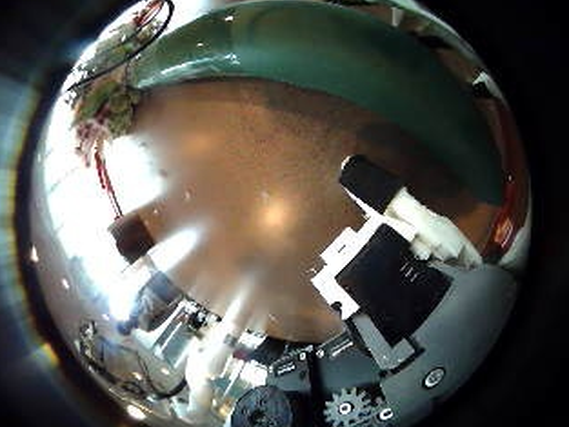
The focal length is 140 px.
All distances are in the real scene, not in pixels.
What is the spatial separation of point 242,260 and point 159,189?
13.3cm

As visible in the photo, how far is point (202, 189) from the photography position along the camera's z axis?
0.325 feet

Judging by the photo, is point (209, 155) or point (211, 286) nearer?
point (209, 155)

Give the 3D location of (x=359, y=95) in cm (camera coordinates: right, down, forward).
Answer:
(3.3, -5.0, 4.2)

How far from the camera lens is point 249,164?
7.6 centimetres

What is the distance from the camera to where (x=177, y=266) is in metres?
0.252

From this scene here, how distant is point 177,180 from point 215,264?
11.2 cm

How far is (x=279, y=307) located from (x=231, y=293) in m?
0.084

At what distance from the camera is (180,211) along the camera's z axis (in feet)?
0.420

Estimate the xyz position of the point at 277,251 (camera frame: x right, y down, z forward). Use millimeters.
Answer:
(-6, 30, 106)

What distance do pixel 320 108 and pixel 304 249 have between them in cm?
8.6

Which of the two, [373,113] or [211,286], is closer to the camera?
[373,113]

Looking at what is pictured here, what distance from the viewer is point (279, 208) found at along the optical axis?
0.085m

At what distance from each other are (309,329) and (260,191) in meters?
0.245

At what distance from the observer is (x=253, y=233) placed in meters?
0.104

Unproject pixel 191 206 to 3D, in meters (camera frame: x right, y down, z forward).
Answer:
(-0.089, -0.007, 0.115)

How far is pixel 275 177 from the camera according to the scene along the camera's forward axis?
0.246 ft

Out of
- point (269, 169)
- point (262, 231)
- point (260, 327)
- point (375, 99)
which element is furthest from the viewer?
point (260, 327)

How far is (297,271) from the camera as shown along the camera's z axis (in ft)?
0.365

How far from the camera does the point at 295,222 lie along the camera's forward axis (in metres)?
0.086

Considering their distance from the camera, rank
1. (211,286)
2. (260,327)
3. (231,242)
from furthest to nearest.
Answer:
(260,327)
(211,286)
(231,242)

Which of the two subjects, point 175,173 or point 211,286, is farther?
point 211,286

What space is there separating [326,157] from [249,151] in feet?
0.136
